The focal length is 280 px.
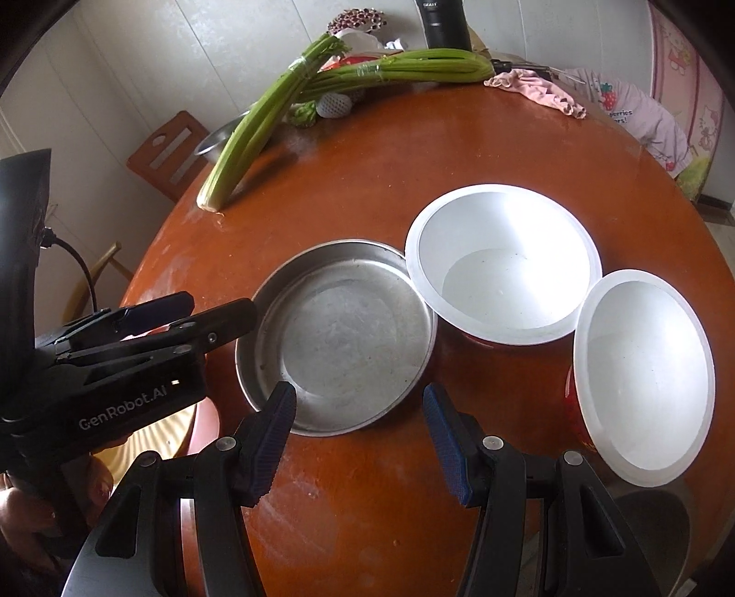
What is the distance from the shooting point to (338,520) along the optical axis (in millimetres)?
134

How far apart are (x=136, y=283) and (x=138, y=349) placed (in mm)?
390

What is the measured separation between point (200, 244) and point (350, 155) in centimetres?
22.8

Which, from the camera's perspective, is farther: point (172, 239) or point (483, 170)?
point (172, 239)

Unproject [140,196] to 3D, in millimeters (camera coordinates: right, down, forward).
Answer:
(-982, -523, 886)

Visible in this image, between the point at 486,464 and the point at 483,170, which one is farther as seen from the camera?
the point at 483,170

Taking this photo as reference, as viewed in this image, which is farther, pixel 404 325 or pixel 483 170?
pixel 483 170

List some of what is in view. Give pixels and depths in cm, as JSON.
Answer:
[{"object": "round steel plate", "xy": [337, 335], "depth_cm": 18.2}]

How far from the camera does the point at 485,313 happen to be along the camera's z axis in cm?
16.6

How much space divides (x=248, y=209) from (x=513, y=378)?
0.341 metres

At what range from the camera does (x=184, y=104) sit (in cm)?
79.7

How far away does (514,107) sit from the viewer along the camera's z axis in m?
0.306

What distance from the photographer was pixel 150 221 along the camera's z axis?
959mm

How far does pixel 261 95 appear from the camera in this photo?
83.6 centimetres

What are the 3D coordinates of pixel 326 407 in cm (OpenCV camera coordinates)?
(-2.1, 5.5, 16.1)

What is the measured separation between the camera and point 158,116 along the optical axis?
2.644 feet

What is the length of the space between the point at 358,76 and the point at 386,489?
553 mm

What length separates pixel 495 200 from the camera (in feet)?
0.509
